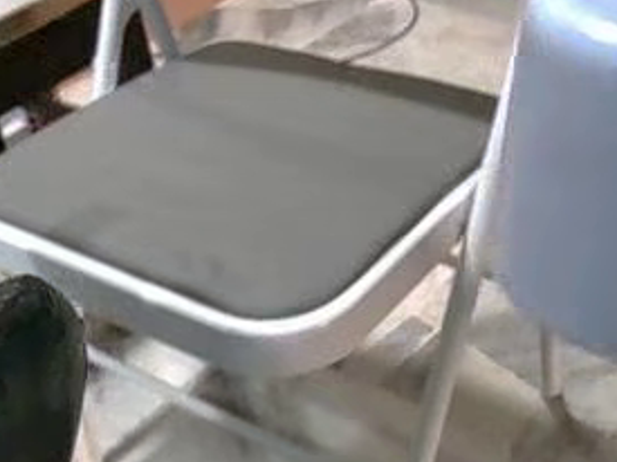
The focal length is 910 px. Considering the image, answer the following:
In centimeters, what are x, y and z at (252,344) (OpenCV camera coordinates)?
(-3.5, 7.4, 57.6)

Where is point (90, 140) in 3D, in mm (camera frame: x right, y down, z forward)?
(-190, -78, 807)

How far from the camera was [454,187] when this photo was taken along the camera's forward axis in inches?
27.08

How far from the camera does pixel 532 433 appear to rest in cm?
100.4

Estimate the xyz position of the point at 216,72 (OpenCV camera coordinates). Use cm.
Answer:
(-8.9, -15.2, 90.8)

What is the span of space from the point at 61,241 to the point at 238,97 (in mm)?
260

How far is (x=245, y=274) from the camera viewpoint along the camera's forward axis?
612mm

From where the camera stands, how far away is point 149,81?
0.90 m

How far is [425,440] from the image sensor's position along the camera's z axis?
702mm

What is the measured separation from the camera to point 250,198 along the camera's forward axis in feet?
2.28

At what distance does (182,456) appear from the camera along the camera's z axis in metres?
1.05

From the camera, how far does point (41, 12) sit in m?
0.99

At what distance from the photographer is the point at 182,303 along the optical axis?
59.7cm
